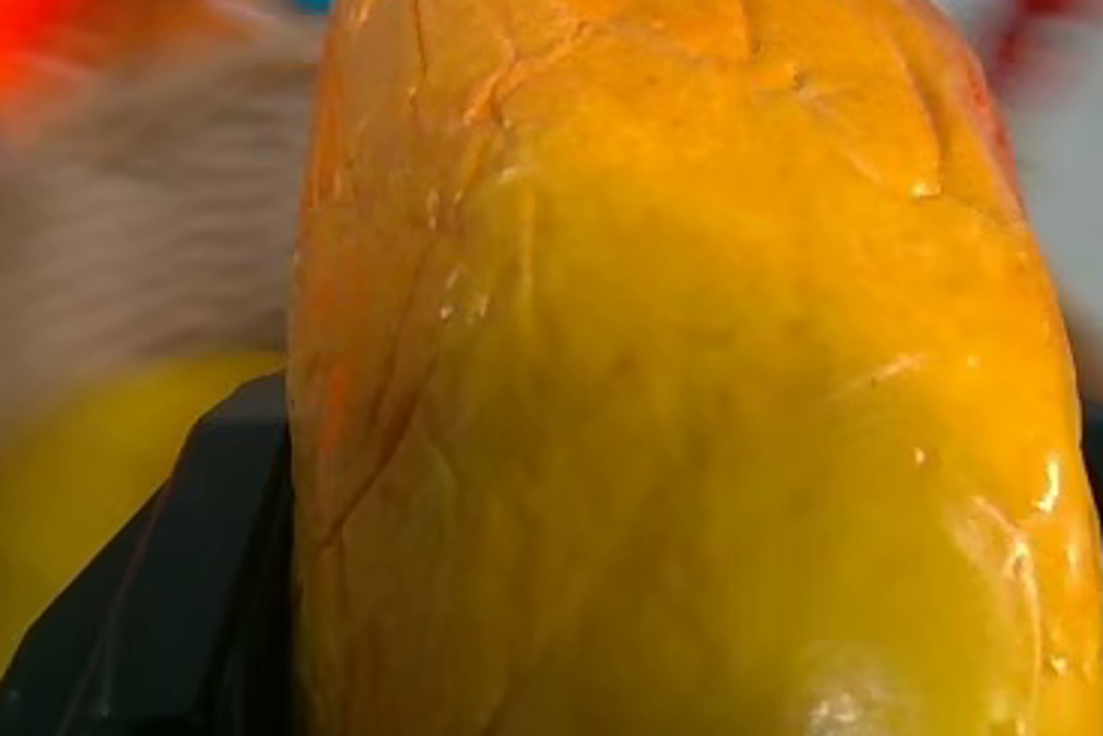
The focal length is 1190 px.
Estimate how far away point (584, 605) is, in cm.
5.5
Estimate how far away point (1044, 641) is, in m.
0.058
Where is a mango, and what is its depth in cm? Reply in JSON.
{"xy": [704, 602], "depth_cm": 5.4}
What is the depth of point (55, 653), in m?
0.062
